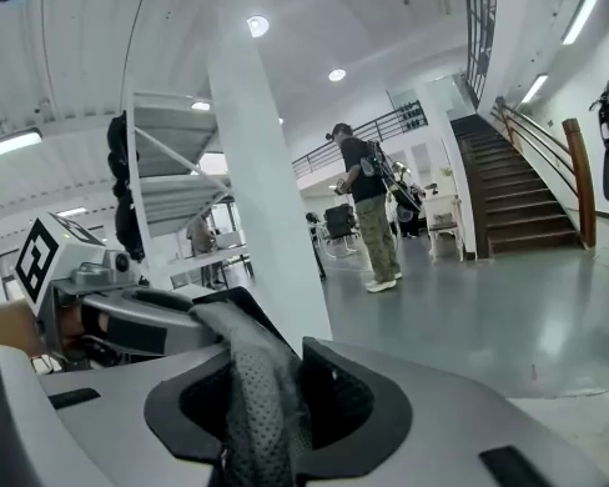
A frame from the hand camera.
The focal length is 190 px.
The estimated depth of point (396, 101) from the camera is 5.50 meters.
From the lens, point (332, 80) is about 4.81 meters away.
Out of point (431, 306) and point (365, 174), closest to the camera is point (431, 306).
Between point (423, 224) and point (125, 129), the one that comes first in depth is point (125, 129).
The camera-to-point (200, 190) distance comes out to 1.01 meters.
